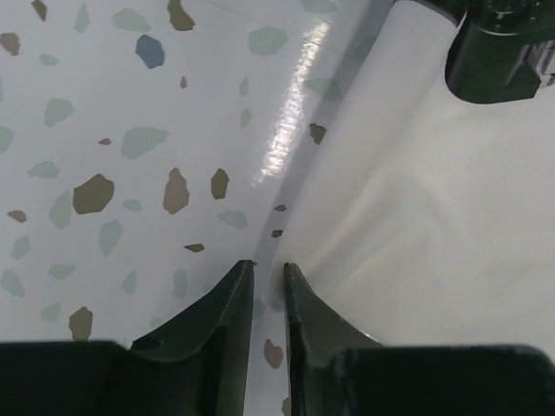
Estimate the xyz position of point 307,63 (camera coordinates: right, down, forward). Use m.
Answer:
(0.014, -0.067, 0.169)

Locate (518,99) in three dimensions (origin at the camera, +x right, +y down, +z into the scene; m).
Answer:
(0.110, -0.050, 0.163)

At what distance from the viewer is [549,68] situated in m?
0.157

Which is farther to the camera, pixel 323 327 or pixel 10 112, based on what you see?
pixel 10 112

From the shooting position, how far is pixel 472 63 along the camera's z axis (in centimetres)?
15.5

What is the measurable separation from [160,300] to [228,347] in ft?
0.373

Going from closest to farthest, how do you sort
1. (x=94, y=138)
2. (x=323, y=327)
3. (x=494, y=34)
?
(x=323, y=327) → (x=494, y=34) → (x=94, y=138)

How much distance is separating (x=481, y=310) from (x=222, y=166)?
14.1cm

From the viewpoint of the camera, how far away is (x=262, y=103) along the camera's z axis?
0.170 meters

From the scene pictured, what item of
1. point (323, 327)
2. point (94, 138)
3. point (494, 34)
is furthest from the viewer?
point (94, 138)

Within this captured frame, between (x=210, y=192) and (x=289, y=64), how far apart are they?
7.0 cm

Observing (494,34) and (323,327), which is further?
(494,34)

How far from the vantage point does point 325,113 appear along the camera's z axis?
0.170 meters

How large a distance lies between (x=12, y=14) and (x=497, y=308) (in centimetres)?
26.3

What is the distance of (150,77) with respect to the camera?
16.9cm

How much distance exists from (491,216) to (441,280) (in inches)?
1.50

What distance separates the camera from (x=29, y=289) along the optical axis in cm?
17.2

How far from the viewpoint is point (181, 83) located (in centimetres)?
16.9

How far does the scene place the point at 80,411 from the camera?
31 mm

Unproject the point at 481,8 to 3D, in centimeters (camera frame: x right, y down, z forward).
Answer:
(8.4, -8.2, 14.8)

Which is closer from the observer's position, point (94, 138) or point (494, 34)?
point (494, 34)

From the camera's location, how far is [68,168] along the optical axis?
170 millimetres

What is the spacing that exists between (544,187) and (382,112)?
0.282 feet
